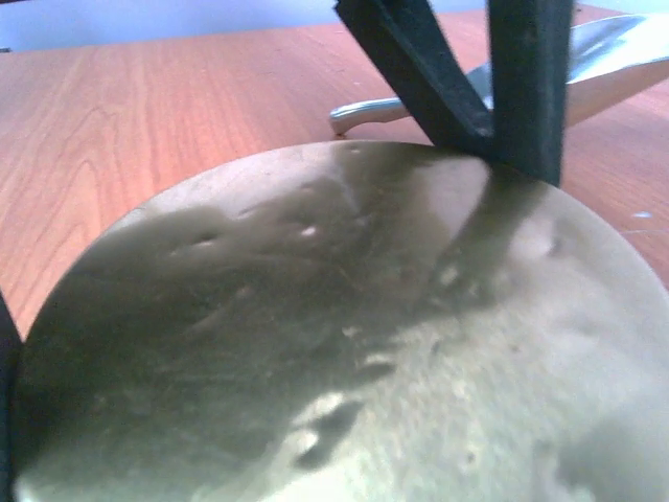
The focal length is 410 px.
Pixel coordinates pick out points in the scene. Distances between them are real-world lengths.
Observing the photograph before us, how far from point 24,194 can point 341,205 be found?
0.206 m

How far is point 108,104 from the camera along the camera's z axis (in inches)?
11.60

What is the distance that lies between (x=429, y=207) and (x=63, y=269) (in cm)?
15.2

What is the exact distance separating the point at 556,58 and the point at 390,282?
0.150ft

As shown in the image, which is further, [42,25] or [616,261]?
[42,25]

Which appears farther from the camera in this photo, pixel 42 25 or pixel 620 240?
pixel 42 25

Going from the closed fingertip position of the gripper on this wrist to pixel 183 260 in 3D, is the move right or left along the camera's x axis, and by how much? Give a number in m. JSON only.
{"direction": "left", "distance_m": 0.023}

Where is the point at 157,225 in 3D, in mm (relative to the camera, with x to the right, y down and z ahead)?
(-30, -4, 68)

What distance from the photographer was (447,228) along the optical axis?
0.060m

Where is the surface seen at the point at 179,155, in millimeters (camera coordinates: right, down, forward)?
(-87, -53, 229)

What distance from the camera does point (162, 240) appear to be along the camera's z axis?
64mm

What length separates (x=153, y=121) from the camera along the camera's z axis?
0.873 ft

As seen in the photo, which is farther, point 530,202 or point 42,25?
point 42,25

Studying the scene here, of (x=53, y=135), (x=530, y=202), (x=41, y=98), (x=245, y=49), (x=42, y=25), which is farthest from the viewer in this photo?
(x=42, y=25)

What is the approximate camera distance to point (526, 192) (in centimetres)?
6.7

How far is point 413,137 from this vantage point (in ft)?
0.782

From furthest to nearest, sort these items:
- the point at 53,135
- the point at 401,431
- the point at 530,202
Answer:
the point at 53,135
the point at 530,202
the point at 401,431

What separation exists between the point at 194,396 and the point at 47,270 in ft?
0.496

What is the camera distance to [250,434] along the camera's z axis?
0.124 feet

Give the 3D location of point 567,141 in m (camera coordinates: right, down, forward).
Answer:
(0.132, -0.062, 0.231)

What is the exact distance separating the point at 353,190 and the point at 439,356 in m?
0.036

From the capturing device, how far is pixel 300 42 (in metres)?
0.417

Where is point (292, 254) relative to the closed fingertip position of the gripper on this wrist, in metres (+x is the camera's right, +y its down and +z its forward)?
(-0.007, -0.033, -0.037)

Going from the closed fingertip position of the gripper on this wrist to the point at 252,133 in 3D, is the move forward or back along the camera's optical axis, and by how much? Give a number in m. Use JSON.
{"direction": "forward", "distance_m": 0.154}

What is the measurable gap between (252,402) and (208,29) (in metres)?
0.554

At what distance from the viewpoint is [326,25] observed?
476 millimetres

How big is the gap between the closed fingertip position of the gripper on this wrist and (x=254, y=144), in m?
0.178
